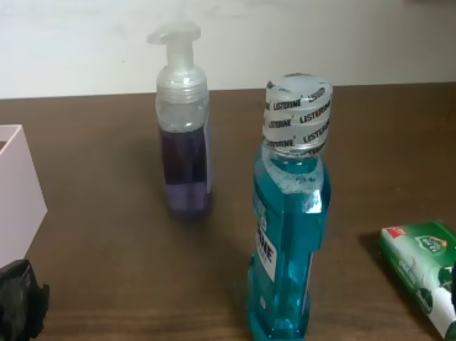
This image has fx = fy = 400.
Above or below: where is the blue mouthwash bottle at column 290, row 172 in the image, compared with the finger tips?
above

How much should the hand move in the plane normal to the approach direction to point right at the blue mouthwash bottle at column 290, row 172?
2.9 cm to the right / 2.4 cm down

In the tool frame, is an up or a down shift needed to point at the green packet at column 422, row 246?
down

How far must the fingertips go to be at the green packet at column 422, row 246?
~24.9 cm

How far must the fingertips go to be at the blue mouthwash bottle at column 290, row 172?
~10.1 cm

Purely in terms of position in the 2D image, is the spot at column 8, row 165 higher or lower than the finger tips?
higher

